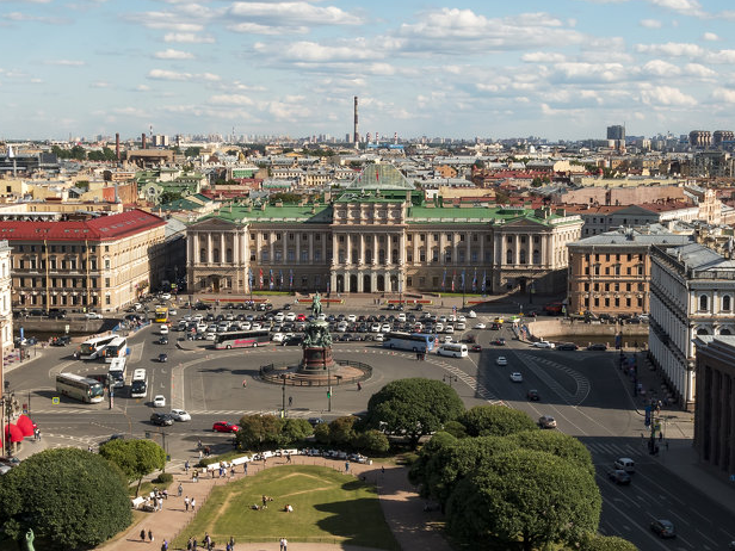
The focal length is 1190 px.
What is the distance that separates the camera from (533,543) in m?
76.4

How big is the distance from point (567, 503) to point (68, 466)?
32.5 metres

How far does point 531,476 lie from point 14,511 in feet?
107

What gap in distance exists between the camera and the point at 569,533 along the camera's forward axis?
246 feet

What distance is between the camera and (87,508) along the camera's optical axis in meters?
77.8

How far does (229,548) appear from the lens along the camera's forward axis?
80.7 meters

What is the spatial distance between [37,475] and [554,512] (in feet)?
108

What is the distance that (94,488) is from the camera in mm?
78623

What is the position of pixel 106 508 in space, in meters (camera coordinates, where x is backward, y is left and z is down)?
(-78.91, 16.93, 15.21)

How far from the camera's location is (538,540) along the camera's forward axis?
247 feet

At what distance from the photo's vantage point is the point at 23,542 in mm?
78202

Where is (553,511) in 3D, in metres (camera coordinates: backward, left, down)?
(-74.22, -11.62, 14.75)

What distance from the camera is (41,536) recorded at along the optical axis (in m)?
77.5

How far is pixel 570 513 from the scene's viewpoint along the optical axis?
7472cm

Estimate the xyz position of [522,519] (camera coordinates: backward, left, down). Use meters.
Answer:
(-73.96, -9.64, 15.19)
